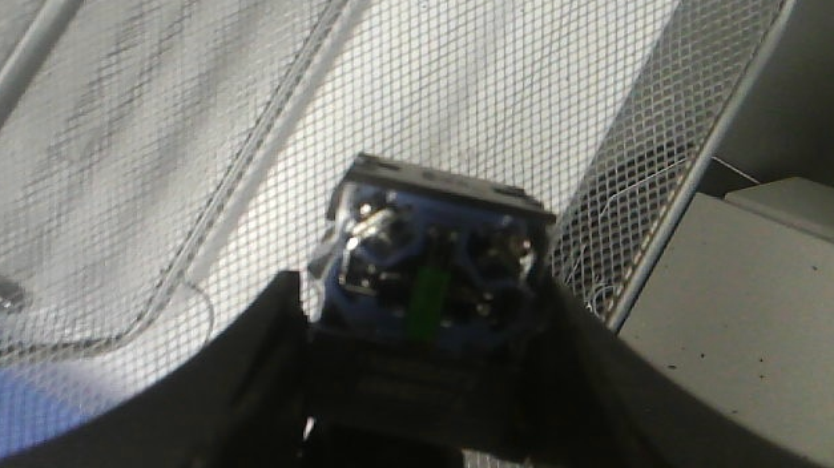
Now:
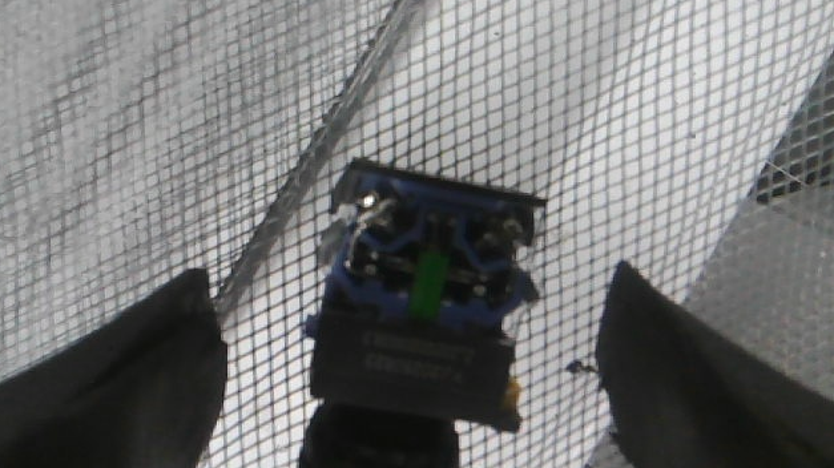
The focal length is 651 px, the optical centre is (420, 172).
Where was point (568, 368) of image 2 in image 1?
hidden
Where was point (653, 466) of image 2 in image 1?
on the gripper
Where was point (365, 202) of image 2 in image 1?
moved
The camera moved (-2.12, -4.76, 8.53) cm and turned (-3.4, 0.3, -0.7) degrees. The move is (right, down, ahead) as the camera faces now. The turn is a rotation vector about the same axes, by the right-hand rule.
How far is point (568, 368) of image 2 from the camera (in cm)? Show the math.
Same point in image 1: hidden, so can't triangulate
Depth ≈ 22.1 cm
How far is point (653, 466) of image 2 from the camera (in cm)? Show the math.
Same point in image 1: it moves with the camera, so can't triangulate
Depth ≈ 9.4 cm
